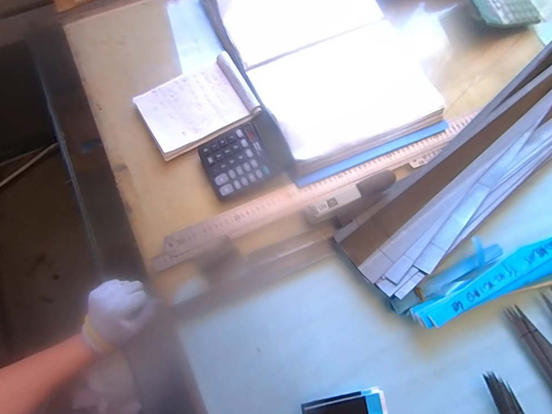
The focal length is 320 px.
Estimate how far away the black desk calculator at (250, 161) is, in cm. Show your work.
Edge pixels: (208, 179), (282, 136)
Actual span ~ 14.9 cm
Span in pixels = sqrt((282 - 208)**2 + (179 - 136)**2) = 86 px
Depth = focal length * actual span / span in pixels = 320 * 14.9 / 86 = 55.4 cm
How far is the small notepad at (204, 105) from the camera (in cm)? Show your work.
Edge pixels: (148, 130), (245, 80)
Actual span ~ 20.0 cm
Span in pixels = sqrt((245 - 148)**2 + (130 - 80)**2) = 109 px
Depth = focal length * actual span / span in pixels = 320 * 20.0 / 109 = 58.7 cm
